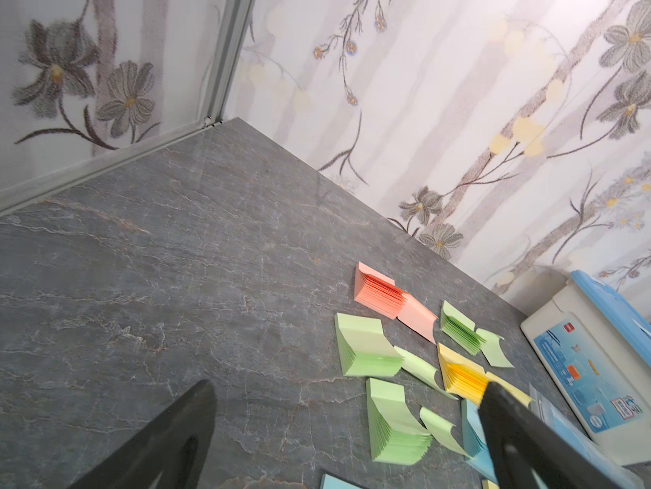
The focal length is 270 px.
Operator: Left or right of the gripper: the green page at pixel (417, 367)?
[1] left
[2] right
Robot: [2] right
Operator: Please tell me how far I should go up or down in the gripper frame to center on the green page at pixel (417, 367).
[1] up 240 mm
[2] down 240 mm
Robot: [2] down 240 mm
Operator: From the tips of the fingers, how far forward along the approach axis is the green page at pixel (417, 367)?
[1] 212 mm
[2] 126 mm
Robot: [1] 212 mm
